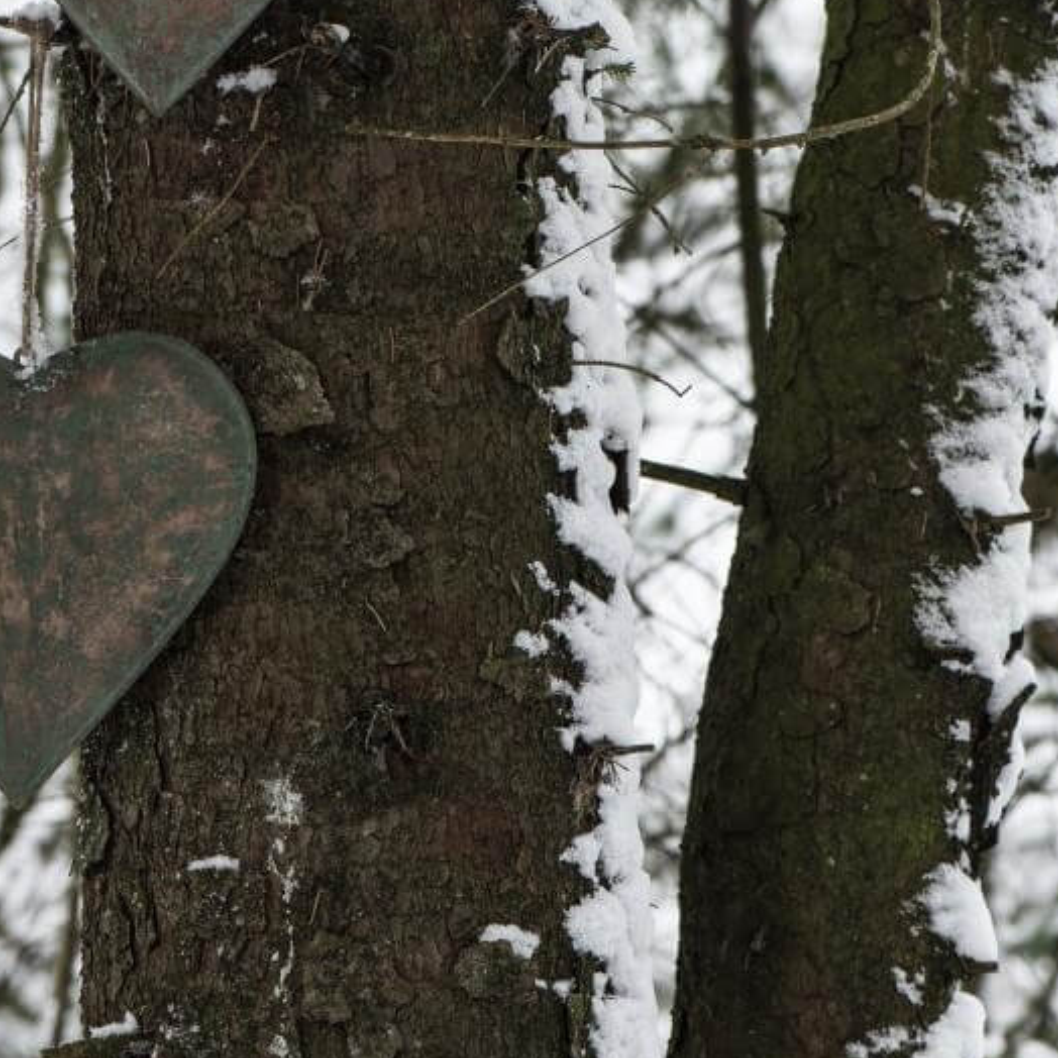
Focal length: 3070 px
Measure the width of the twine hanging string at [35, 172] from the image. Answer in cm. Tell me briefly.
Maybe 0.5 centimeters.
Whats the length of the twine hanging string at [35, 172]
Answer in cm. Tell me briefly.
Around 11.7 centimeters long.
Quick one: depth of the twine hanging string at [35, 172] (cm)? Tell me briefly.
Roughly 104.0 centimeters.
